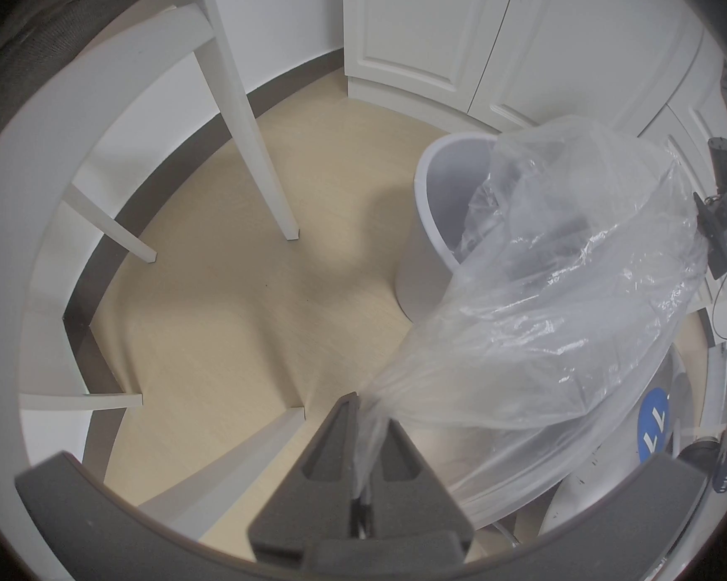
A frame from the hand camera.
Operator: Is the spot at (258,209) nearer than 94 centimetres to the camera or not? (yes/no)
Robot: Yes
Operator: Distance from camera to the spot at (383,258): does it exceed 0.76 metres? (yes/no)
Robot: No
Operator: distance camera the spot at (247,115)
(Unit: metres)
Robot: 0.173
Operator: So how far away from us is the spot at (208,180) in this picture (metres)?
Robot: 0.459
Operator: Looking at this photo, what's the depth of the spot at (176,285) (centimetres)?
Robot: 37.2
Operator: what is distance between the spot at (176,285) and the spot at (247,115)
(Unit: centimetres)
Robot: 38.6
